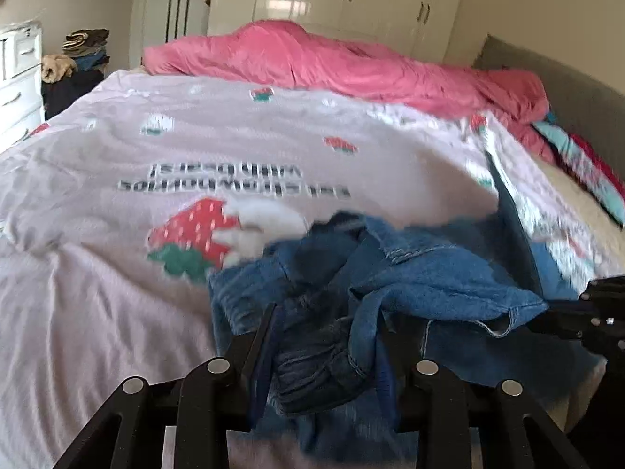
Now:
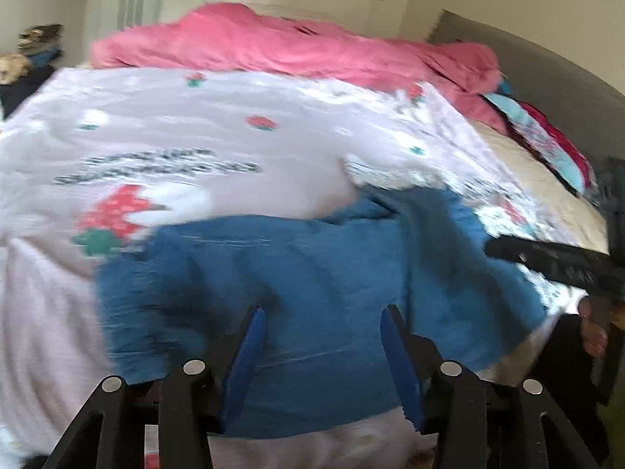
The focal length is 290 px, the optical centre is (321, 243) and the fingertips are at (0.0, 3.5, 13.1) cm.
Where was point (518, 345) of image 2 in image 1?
[577, 385]
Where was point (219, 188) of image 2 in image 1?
[312, 212]
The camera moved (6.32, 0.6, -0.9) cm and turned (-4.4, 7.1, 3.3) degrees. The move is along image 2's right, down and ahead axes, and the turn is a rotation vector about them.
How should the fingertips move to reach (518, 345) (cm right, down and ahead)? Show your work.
Same point in image 1: (577, 385)
Lens distortion: too large to triangulate
Estimated depth ≈ 25.5 cm
Right of the camera ≈ 22.2 cm
Down from the camera ≈ 11.5 cm
From the fingertips = (right, down, depth) − fingertips = (22.2, 11.5, 25.5) − (0.0, 3.5, 13.1) = (22.2, 8.0, 12.4) cm
Between the fingers? no
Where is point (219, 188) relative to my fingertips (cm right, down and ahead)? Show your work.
Same point in image 1: (312, 212)
Lens distortion: too large to triangulate
Estimated depth ≈ 30.6 cm
Right of the camera ≈ -11.3 cm
Down from the camera ≈ -6.1 cm
From the fingertips = (right, down, depth) − fingertips = (-11.3, -6.1, 30.6) − (0.0, 3.5, 13.1) = (-11.3, -9.6, 17.5) cm
Between the fingers? no
